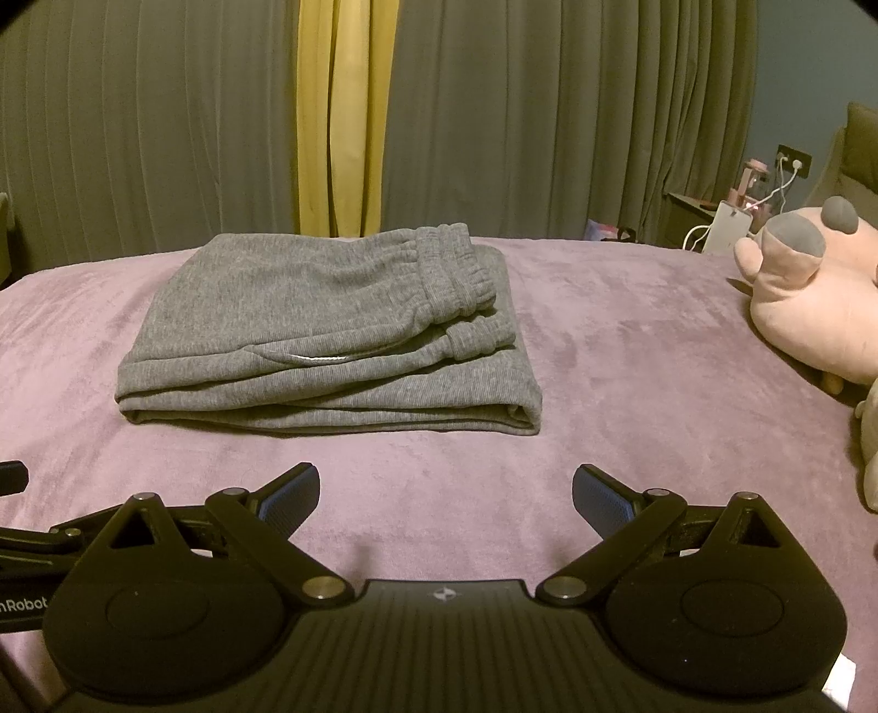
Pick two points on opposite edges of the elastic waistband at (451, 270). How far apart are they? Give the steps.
Real size ≈ 4.9 cm
Edges: (421, 278), (479, 263)
Apparent size = √((479 − 421)² + (278 − 263)²) = 60 px
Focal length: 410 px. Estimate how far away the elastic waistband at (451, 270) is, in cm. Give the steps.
Depth = focal length × real size / apparent size = 410 × 4.9 / 60 = 33.5 cm
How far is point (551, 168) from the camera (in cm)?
117.9
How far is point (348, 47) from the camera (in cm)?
86.0
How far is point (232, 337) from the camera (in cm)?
28.0
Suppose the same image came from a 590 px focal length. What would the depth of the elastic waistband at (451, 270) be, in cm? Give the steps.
Depth = focal length × real size / apparent size = 590 × 4.9 / 60 = 48.2 cm
